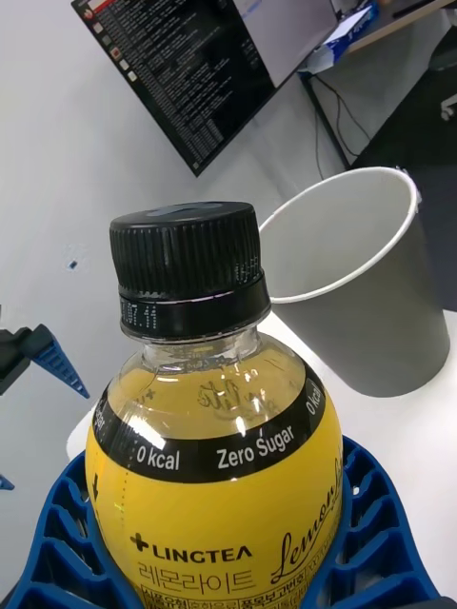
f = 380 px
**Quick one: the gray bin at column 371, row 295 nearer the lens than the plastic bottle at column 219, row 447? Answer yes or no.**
No.

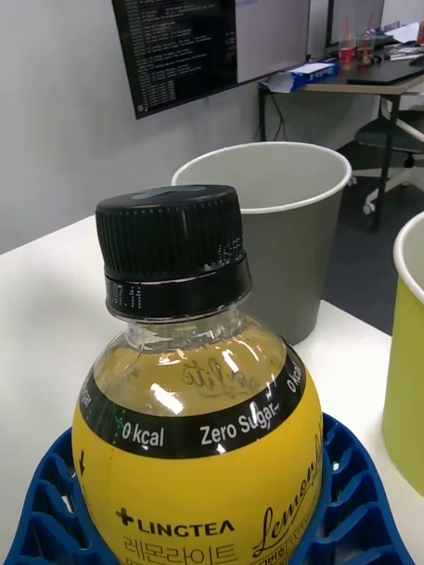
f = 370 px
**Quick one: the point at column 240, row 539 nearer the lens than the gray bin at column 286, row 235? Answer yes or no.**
Yes.

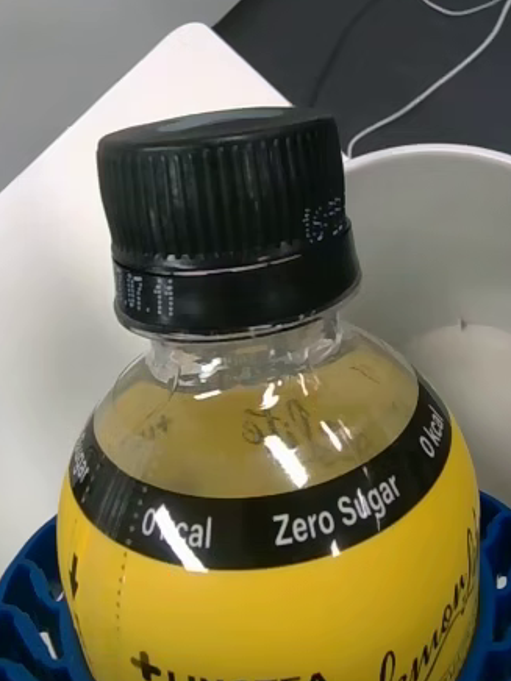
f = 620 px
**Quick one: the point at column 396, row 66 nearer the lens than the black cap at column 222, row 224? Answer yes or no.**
No.

